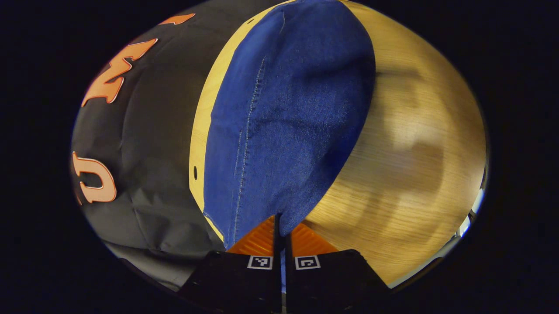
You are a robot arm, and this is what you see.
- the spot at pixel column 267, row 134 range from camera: 17.9 centimeters
